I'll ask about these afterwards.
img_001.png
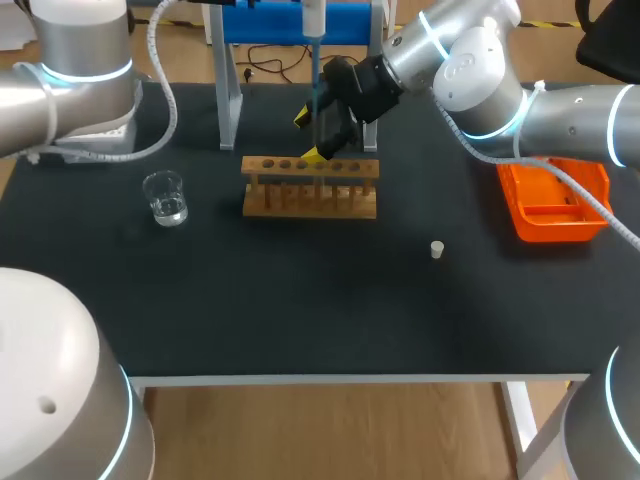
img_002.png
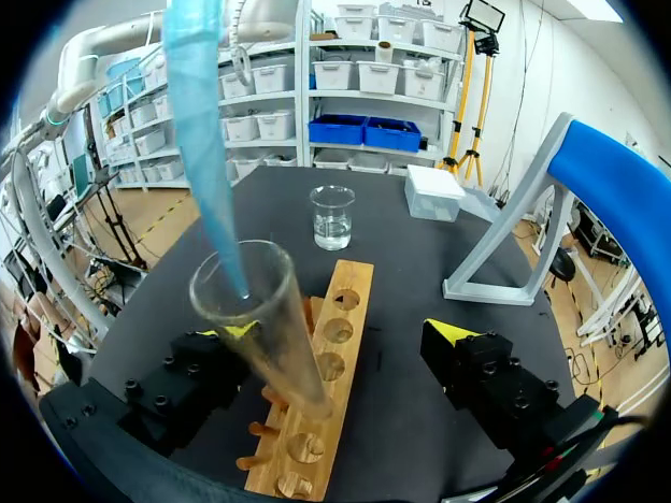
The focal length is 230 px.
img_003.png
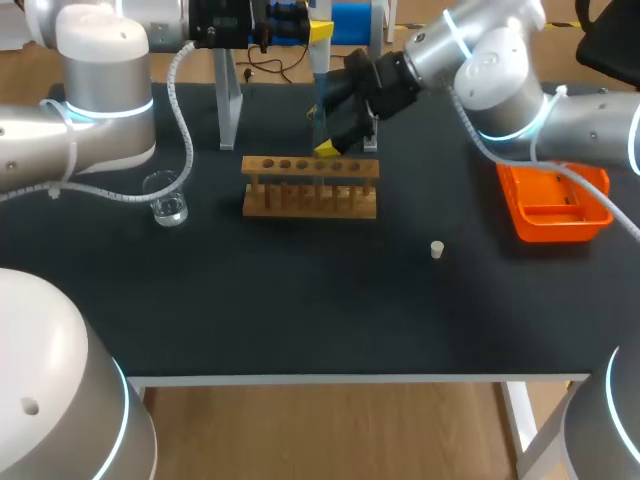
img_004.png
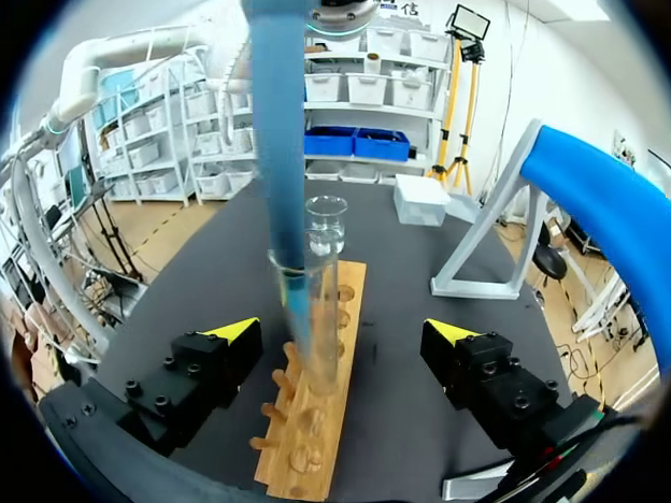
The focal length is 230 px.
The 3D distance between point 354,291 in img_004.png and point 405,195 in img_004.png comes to 29 centimeters.
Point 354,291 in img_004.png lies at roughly 22 centimeters from the camera.
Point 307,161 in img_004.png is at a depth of 201 centimeters.
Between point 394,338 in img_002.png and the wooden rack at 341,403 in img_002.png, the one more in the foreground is the wooden rack at 341,403 in img_002.png.
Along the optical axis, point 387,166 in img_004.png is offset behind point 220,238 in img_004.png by 161 centimeters.
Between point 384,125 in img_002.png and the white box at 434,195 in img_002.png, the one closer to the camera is the white box at 434,195 in img_002.png.
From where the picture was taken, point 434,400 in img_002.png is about 18 centimeters away.
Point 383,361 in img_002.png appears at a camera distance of 22 centimeters.
